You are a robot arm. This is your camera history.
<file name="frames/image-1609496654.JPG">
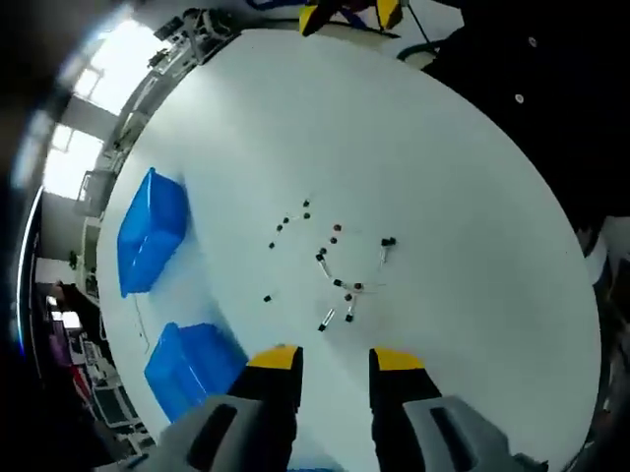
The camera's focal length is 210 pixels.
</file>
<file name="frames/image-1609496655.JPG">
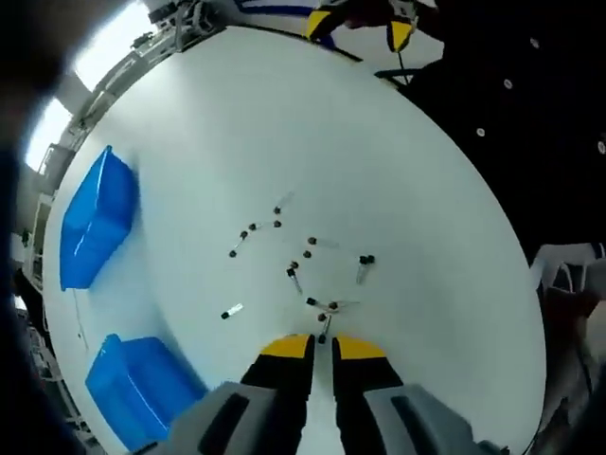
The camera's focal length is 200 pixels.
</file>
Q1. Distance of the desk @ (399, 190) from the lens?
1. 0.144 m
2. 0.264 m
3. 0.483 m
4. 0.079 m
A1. 1.

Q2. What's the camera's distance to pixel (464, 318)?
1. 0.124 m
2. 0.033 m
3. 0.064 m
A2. 1.

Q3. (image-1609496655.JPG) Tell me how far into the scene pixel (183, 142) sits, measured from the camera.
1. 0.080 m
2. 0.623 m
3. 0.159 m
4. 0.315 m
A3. 3.

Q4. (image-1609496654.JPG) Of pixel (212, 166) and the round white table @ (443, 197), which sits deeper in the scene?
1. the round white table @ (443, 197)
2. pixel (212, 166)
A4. 2.

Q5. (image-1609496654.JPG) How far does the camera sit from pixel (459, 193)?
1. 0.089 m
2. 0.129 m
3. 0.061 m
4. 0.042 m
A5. 2.

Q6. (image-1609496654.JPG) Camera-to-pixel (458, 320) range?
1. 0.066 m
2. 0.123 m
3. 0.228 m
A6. 2.

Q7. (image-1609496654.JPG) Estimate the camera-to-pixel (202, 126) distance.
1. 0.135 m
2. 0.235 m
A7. 2.

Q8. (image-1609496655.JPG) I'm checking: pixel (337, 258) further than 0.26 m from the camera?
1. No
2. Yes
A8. 1.

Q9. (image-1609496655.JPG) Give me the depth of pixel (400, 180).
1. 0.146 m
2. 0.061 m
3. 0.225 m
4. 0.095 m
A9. 1.

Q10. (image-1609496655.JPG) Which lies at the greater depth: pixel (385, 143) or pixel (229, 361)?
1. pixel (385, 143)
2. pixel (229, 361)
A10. 1.

